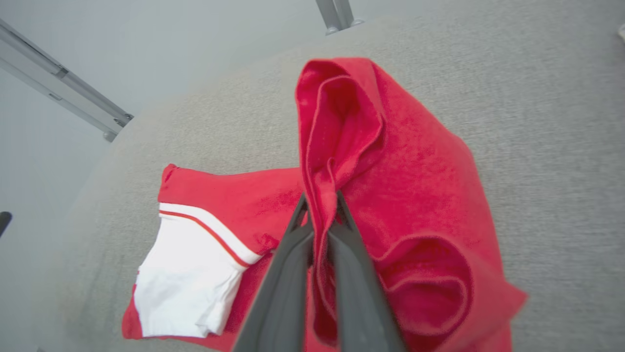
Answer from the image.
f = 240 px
Checking: how far is point (121, 265) from my camera right now?
a) 12 centimetres
b) 29 centimetres
c) 18 centimetres
b)
How far off is point (238, 116) from whoever took this picture?
a) 61 centimetres
b) 33 centimetres
b)
distance camera point (237, 253)
a) 19 centimetres
b) 10 centimetres
a)
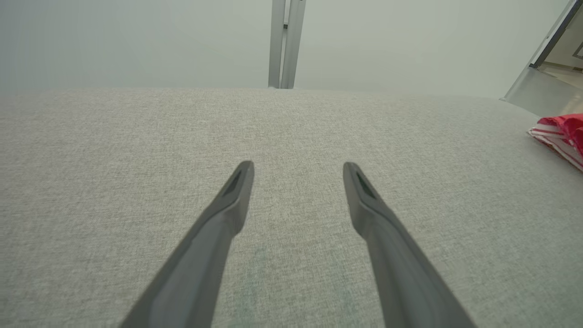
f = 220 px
Checking: how far is point (329, 317) from my camera right now?
a) 3 centimetres
b) 12 centimetres
c) 24 centimetres
d) 6 centimetres
b)
How far off is point (435, 171) from whoever took this picture?
a) 37 centimetres
b) 22 centimetres
b)
distance camera point (413, 125)
a) 135 centimetres
b) 291 centimetres
c) 29 centimetres
d) 63 centimetres
c)
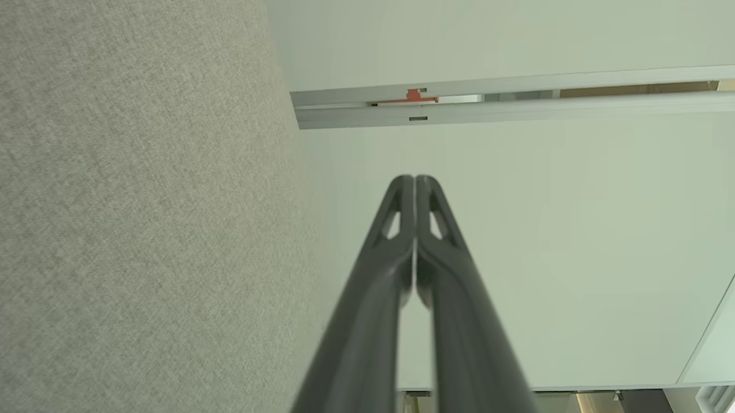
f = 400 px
Checking: how far is point (150, 193) from my camera right now?
a) 7 centimetres
b) 21 centimetres
c) 13 centimetres
d) 4 centimetres
b)
How far off is point (617, 292) from whoever took this picture?
a) 178 centimetres
b) 330 centimetres
c) 96 centimetres
c)
distance camera point (213, 62)
a) 27 centimetres
b) 53 centimetres
c) 104 centimetres
d) 205 centimetres
a)
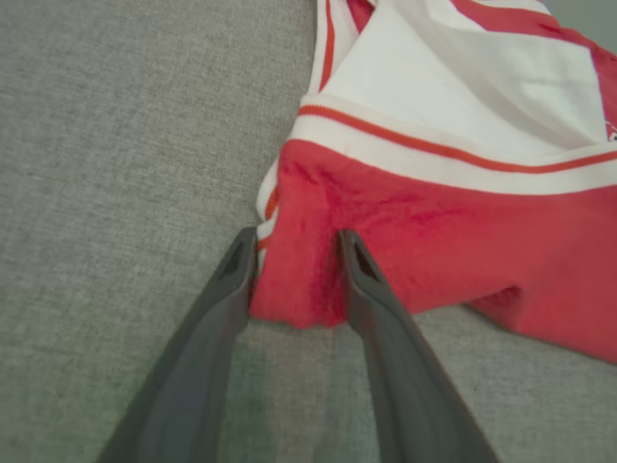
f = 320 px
Checking: how far is point (343, 139) from my camera right now?
a) 21 centimetres
b) 11 centimetres
b)
How far off is point (326, 422) from whoever took this picture?
a) 17 centimetres
b) 9 centimetres
b)
distance camera point (111, 212)
a) 9 centimetres
b) 13 centimetres
c) 28 centimetres
d) 19 centimetres
a)
